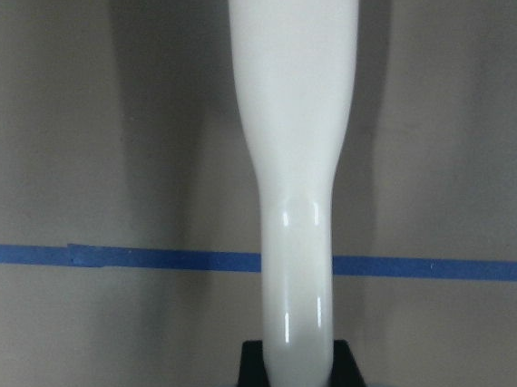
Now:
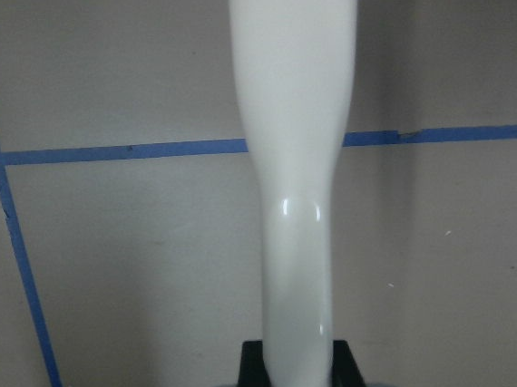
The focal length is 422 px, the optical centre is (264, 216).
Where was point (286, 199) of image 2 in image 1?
moved
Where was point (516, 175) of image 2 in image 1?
out of view
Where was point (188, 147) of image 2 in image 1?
out of view
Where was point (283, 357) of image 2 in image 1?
moved
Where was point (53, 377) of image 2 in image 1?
out of view
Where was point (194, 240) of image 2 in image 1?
out of view
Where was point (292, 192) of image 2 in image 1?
moved
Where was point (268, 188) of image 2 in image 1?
moved
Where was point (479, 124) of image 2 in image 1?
out of view
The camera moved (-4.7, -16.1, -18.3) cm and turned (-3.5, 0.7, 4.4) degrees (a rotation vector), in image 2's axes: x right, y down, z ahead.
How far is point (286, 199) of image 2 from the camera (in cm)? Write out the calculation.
Match in image 1: it moved, so can't triangulate
Depth by eye ~ 13.7 cm
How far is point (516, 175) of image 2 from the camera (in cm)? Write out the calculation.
Match in image 1: out of view, so can't triangulate
Depth by eye ~ 31.5 cm
